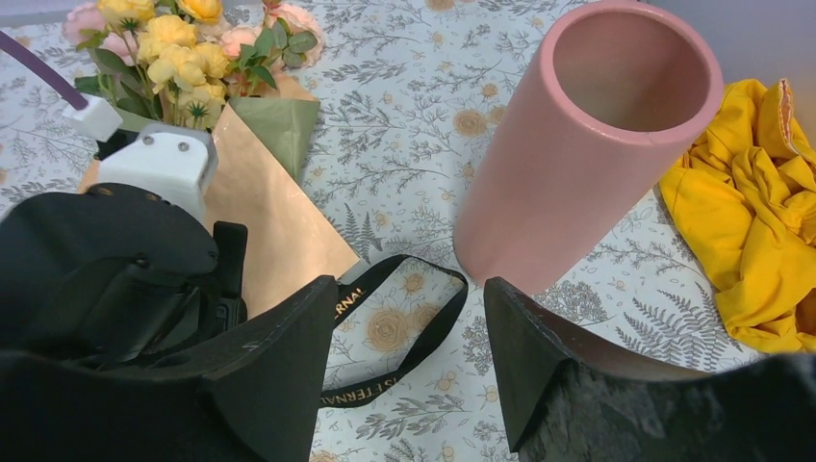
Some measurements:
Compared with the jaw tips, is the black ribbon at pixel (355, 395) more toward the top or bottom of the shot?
The black ribbon at pixel (355, 395) is closer to the bottom edge than the jaw tips.

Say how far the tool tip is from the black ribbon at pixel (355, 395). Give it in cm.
The black ribbon at pixel (355, 395) is 27.9 cm away.

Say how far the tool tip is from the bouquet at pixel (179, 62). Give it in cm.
The bouquet at pixel (179, 62) is 43.7 cm away.

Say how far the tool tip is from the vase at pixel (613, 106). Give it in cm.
The vase at pixel (613, 106) is 19.9 cm away.

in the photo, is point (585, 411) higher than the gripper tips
No.

